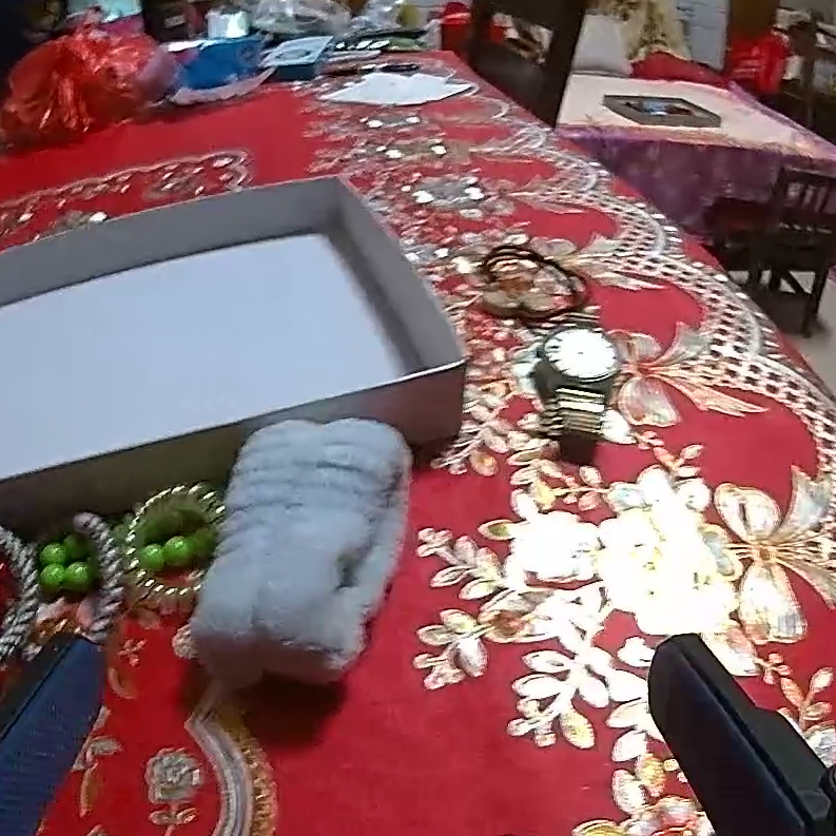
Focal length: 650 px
Jaw opening for the towel located at x=315, y=503?
A. 2.9 cm B. 5.0 cm
=> B
